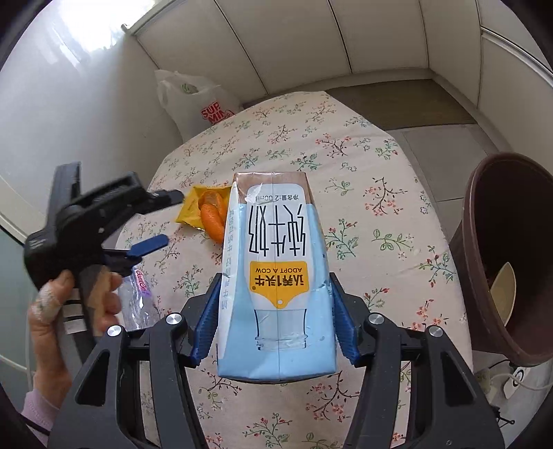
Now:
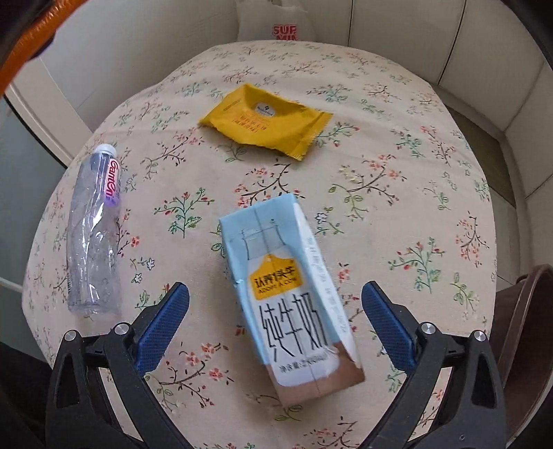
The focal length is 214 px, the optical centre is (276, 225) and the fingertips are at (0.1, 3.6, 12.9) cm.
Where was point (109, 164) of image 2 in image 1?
[135, 273]
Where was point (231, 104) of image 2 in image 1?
[191, 204]
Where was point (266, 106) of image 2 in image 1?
[210, 196]
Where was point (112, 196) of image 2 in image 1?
[146, 290]
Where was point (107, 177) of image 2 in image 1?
[138, 280]
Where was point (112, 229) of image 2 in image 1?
[153, 310]
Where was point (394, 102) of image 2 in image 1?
[292, 135]
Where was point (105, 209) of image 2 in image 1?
[144, 300]
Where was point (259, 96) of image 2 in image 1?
[203, 192]
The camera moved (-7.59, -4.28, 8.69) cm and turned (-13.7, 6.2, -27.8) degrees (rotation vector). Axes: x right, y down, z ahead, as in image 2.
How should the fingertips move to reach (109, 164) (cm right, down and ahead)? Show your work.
Match in image 1: (135, 273)
Lens distortion: too large to triangulate
Depth ~ 15.7 cm
Right of the camera ~ -16.7 cm
Down from the camera ~ -6.1 cm
From the fingertips = (right, down, depth) - fingertips = (-16.7, -6.1, 15.7) - (0.1, 3.6, 12.9) = (-16.8, -9.7, 2.8) cm
If I closed now, would that point be between the fingertips? no
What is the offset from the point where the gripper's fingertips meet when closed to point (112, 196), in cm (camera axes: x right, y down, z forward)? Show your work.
Match in image 1: (146, 290)
Lens distortion: too large to triangulate
Depth ~ 15.1 cm
Right of the camera ~ -15.0 cm
Down from the camera ~ -2.6 cm
From the fingertips = (right, down, depth) - fingertips = (-15.0, -2.6, 15.1) - (0.1, 3.6, 12.9) = (-15.1, -6.2, 2.2) cm
If I closed now, would that point be between the fingertips? no
